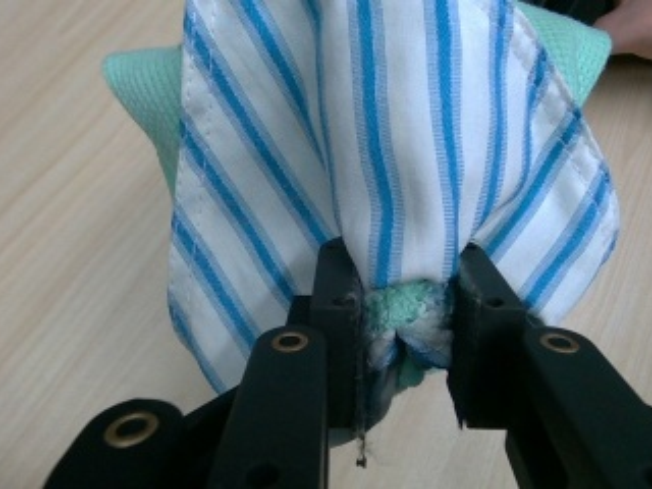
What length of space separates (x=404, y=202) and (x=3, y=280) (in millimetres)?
233

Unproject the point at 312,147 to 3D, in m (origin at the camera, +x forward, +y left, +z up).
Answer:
(0.101, 0.003, 0.022)

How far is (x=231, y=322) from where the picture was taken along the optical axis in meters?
0.109

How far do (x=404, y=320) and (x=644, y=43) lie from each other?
0.923 feet

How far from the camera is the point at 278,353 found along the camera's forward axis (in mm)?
68

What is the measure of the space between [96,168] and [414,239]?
22.8 cm

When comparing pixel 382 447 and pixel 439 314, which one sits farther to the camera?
pixel 382 447

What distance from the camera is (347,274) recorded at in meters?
0.088

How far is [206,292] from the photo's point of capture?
0.108 m

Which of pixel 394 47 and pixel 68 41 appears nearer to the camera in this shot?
pixel 394 47

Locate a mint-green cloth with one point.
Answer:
(145,92)

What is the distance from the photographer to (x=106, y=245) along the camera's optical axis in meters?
0.242

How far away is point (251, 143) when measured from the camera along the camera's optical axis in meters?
0.102

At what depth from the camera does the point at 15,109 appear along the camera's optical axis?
265mm

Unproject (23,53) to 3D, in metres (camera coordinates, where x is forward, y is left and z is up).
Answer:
(0.278, 0.181, 0.115)

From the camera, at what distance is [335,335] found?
0.076 metres

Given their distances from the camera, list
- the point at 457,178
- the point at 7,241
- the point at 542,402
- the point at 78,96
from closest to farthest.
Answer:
1. the point at 542,402
2. the point at 457,178
3. the point at 7,241
4. the point at 78,96

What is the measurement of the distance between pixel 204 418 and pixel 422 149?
0.189ft
